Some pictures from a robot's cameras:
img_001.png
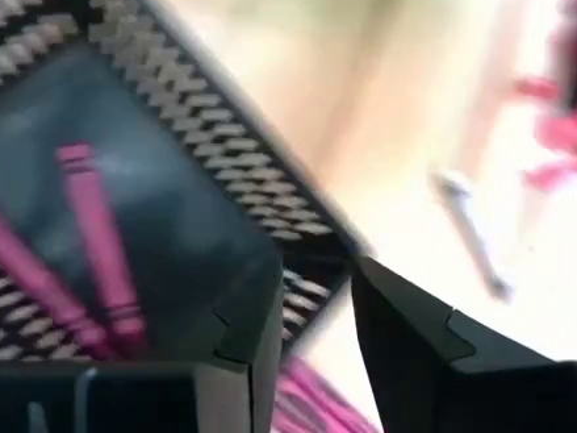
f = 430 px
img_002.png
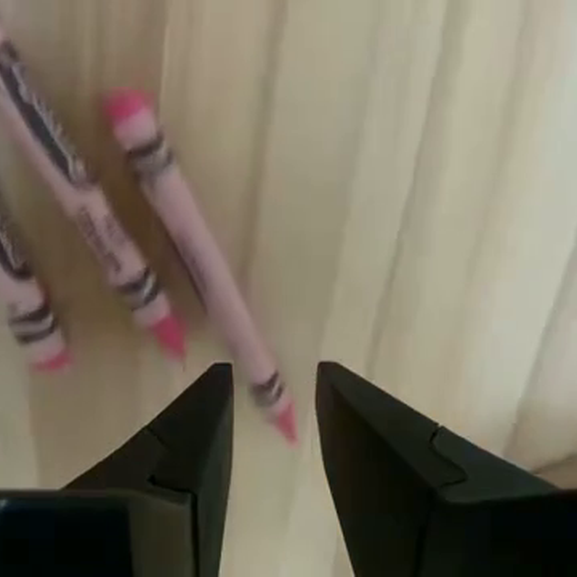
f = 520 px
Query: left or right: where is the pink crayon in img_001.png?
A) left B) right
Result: A) left
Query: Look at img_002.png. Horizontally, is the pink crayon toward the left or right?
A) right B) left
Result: B) left
